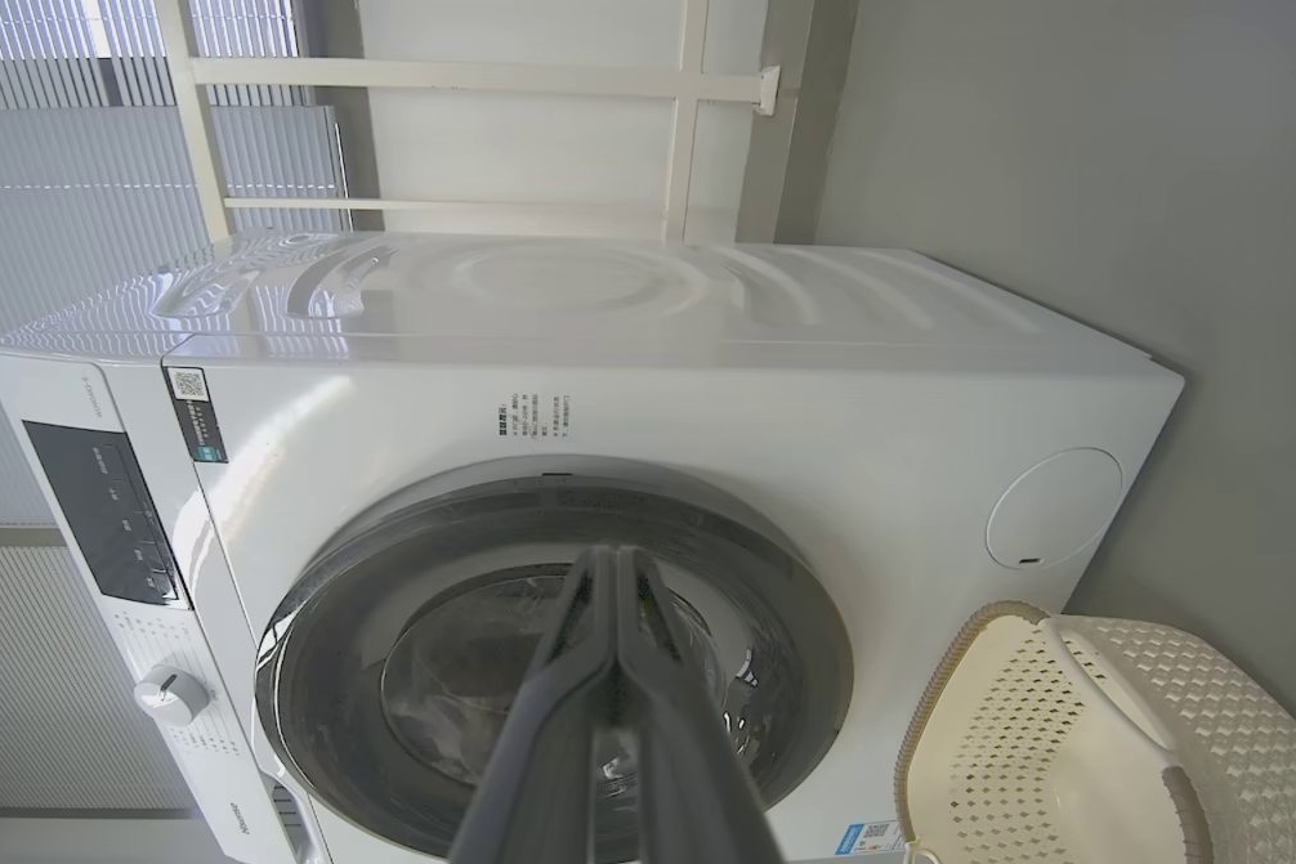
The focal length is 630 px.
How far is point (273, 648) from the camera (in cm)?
43.7
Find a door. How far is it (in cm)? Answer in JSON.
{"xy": [338, 670], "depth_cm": 46.3}
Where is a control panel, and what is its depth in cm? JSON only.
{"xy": [107, 515], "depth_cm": 43.0}
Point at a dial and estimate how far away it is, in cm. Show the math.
Pixel: (170, 695)
Opposite edges: (148, 672), (195, 719)
Span in pixels = √((195 − 148)² + (719 − 672)²) = 66 px
Real span ≈ 5.4 cm
Depth = focal length × real span / span in pixels = 630 × 5.4 / 66 = 51.5 cm
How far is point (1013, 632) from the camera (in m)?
0.457
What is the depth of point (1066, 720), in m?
0.507
